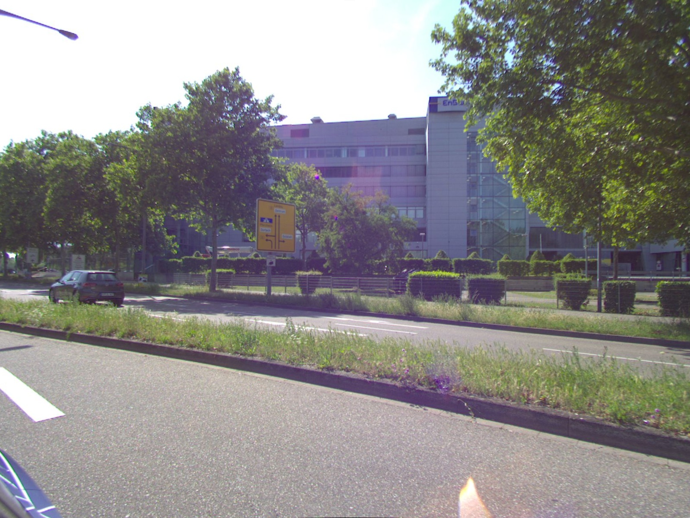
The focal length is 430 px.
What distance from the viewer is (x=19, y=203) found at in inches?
1801

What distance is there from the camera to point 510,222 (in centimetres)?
7252

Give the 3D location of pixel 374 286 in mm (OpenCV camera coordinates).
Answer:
(3061, 2754, 44727)

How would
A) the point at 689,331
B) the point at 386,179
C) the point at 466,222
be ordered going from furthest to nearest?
1. the point at 386,179
2. the point at 466,222
3. the point at 689,331

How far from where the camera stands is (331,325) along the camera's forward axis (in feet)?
41.5

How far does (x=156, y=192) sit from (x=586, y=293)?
72.0ft

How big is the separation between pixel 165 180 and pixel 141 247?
1335 centimetres

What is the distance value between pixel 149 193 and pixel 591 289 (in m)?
22.6

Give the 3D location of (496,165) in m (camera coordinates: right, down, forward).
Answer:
(5.60, -3.37, 15.83)

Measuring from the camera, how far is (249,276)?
47838 millimetres

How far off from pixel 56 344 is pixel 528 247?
227 ft

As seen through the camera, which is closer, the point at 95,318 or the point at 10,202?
the point at 95,318

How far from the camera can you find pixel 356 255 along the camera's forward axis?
38.4 metres

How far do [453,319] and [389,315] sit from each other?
8.01 ft

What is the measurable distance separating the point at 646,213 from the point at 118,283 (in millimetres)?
21542

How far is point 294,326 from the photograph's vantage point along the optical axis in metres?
12.0

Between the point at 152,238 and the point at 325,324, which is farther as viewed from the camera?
the point at 152,238

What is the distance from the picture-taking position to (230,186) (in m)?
25.7

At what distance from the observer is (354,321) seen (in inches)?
558

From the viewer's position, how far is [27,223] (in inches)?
1903

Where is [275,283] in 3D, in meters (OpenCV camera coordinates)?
(-7.38, 2.57, 46.06)

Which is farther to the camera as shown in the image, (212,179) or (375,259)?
(375,259)

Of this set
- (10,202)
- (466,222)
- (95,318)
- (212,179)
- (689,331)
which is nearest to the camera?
(95,318)
